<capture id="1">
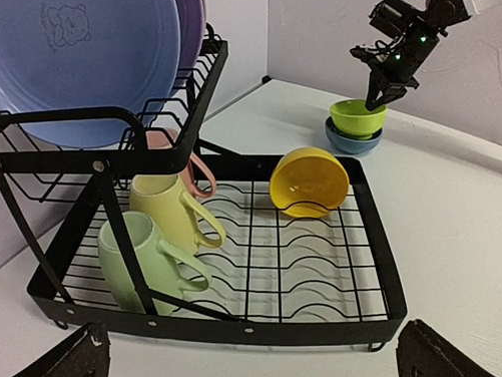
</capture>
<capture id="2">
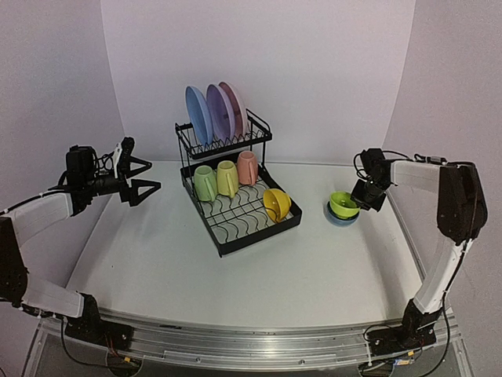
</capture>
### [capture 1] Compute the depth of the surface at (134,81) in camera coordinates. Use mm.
237

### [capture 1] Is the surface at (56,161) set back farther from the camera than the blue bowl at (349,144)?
No.

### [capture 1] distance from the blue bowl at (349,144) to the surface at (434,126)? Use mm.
299

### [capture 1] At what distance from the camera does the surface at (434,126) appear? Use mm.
742

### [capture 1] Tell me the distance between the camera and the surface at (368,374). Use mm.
317

